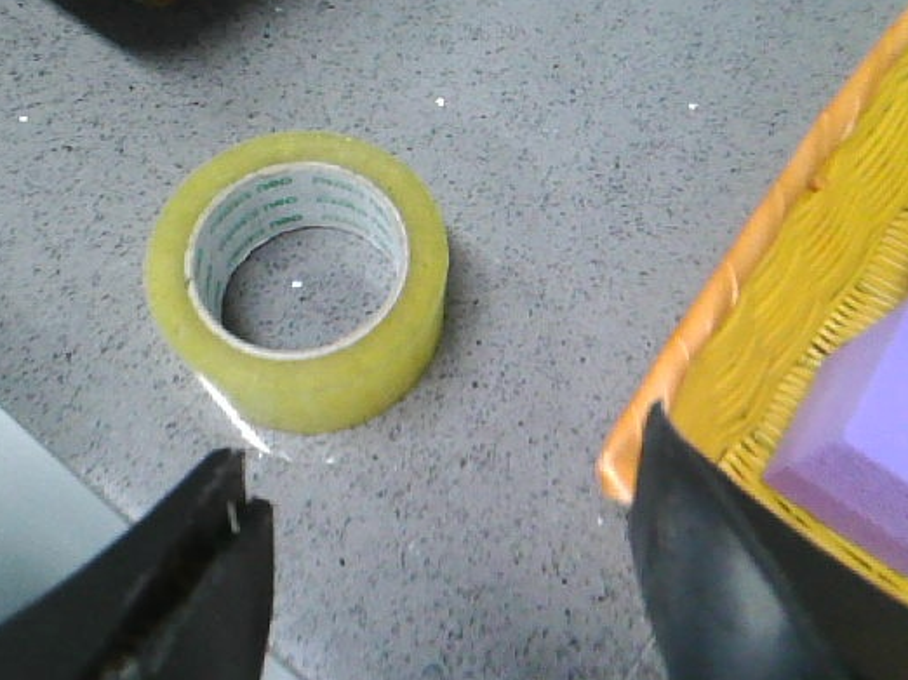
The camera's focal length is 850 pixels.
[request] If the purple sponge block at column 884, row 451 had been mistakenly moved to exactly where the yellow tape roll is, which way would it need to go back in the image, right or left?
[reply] Right.
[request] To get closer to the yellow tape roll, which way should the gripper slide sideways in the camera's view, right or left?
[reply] Left.
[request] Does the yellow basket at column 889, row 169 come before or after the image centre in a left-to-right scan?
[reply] After.
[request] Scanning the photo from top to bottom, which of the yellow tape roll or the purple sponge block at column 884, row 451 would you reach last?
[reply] The purple sponge block.
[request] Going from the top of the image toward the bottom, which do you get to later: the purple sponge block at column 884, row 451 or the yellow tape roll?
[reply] The purple sponge block.
